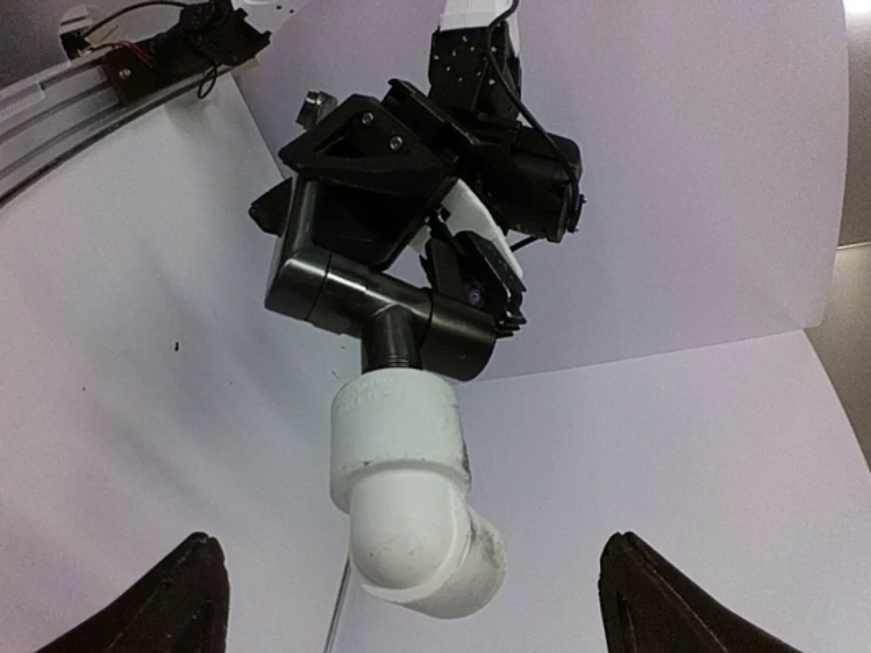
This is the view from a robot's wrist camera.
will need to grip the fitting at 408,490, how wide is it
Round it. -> 0.03 metres or so.
